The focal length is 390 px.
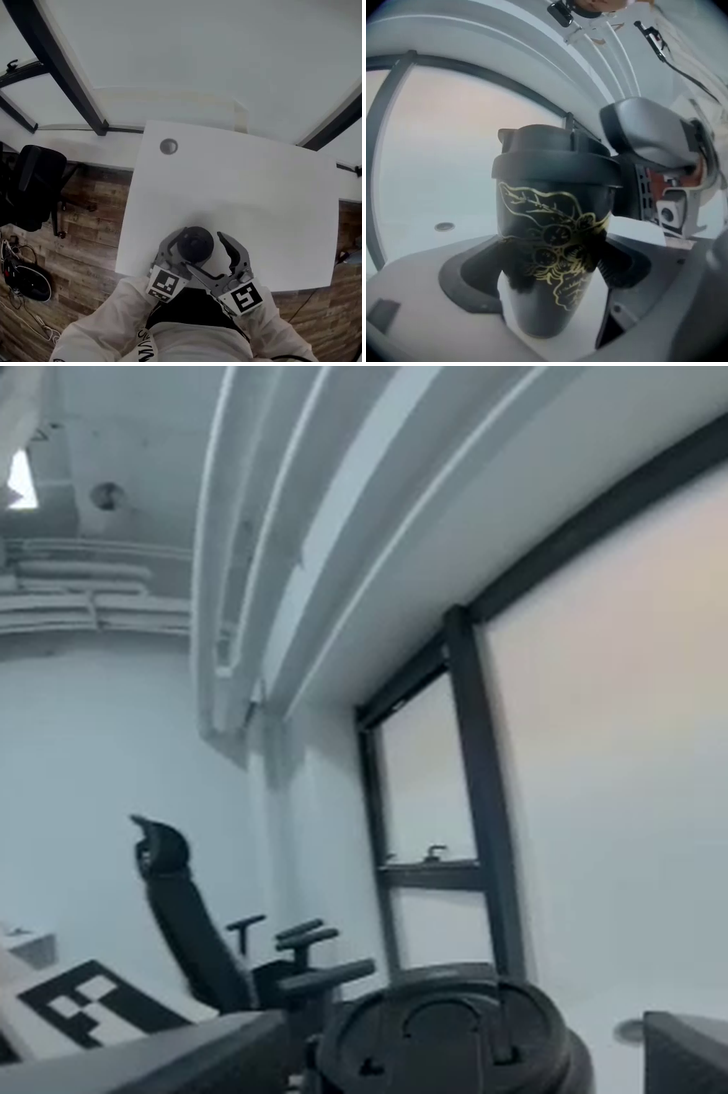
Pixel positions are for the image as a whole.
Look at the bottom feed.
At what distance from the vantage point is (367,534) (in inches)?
51.82

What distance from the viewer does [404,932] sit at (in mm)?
1748

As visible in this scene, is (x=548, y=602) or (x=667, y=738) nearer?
(x=667, y=738)

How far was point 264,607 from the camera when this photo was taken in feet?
5.185

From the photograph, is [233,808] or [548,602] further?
[233,808]

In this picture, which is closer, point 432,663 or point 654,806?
point 654,806

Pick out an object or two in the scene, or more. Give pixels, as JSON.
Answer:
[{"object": "round black plastic lid", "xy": [442, 1059]}]

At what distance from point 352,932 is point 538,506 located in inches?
76.00

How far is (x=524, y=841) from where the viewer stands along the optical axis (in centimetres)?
106.8

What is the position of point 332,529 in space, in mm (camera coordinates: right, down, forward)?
(-120, -661, 1302)

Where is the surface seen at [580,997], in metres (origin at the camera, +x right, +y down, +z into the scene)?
(0.581, 0.722, 0.789)

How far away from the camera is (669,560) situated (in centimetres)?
72.6

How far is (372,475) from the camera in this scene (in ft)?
3.609

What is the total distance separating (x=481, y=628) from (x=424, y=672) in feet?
1.001

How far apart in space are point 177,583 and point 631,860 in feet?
10.964

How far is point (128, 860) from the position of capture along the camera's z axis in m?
2.558

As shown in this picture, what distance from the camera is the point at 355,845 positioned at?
2.016m

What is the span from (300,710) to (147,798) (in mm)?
1457
